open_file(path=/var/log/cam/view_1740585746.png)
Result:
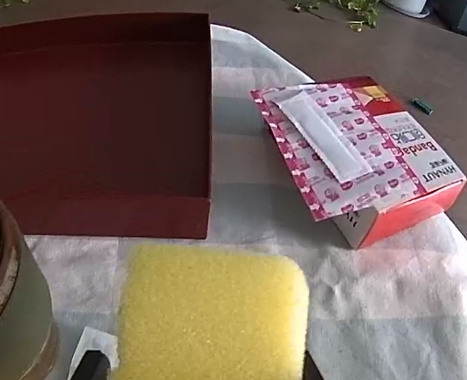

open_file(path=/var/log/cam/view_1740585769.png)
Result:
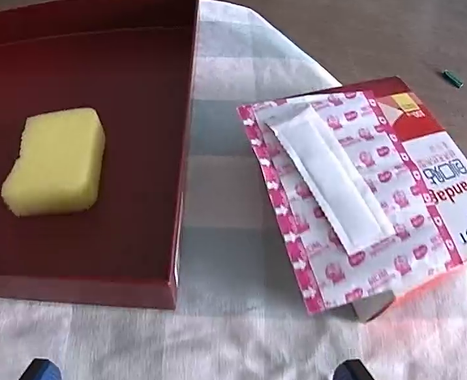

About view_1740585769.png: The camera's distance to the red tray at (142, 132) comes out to 26.7 cm.
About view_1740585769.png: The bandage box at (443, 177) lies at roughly 20.7 cm from the camera.
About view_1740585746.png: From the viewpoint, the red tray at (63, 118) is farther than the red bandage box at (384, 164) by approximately 6.7 cm.
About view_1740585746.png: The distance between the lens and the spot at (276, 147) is 32.7 cm.
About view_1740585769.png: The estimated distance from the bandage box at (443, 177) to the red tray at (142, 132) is 19.3 cm.
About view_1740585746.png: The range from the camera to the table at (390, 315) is 24.0 cm.
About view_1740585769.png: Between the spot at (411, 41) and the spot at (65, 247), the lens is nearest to the spot at (65, 247).
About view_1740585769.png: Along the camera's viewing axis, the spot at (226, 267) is 21.9 cm out.
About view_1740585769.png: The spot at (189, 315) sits 20.3 cm from the camera.
